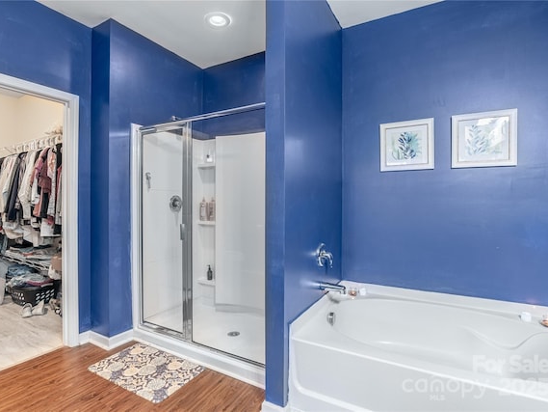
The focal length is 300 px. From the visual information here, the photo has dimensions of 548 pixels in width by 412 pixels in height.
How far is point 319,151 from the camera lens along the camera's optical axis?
7.11ft

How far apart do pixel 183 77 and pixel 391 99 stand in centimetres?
212

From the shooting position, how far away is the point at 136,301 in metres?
2.63

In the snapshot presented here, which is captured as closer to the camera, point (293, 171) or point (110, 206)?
point (293, 171)

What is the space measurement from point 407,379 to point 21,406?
2.13m

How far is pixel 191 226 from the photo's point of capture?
110 inches

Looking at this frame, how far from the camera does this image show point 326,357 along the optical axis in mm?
1622

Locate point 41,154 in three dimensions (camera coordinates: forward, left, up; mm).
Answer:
(2946, 2328, 512)

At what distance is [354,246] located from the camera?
2615 mm

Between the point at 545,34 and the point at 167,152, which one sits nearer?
the point at 545,34

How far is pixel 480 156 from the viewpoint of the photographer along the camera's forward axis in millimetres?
2160

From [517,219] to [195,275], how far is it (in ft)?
8.65

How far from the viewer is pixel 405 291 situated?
241cm

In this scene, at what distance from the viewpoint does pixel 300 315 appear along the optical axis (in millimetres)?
1868

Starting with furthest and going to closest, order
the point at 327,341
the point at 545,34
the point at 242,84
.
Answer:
the point at 242,84 > the point at 545,34 > the point at 327,341

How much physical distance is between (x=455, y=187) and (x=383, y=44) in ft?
4.17

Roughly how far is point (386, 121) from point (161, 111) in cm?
208

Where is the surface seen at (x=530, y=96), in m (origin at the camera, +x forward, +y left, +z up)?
(2.04, -1.68, 0.72)

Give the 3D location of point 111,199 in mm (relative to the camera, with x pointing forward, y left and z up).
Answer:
(2439, 1342, 56)

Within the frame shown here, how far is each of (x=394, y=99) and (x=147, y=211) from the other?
2.32 meters

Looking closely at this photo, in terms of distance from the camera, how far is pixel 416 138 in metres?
2.36

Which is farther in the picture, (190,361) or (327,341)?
(190,361)

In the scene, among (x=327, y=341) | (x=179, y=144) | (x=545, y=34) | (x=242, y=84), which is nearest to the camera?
(x=327, y=341)
